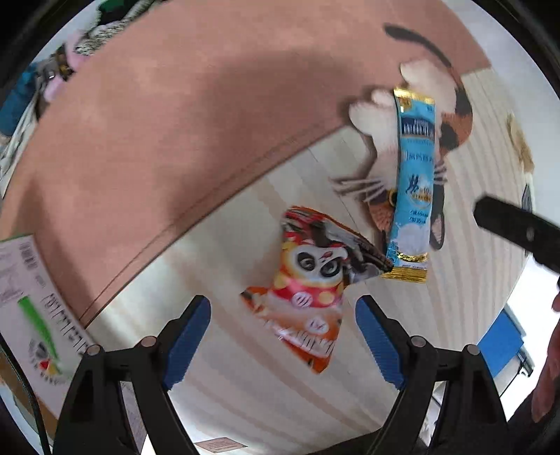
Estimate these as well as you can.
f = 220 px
Guess how far point [147, 95] is from the lens.
11.6 cm
Guess how far point [239, 89] is from the lens.
12.8 cm
Guess how far point [364, 81] is from the lens.
13.8 cm
Guess how far point [263, 281] is from the lens.
15.6 cm
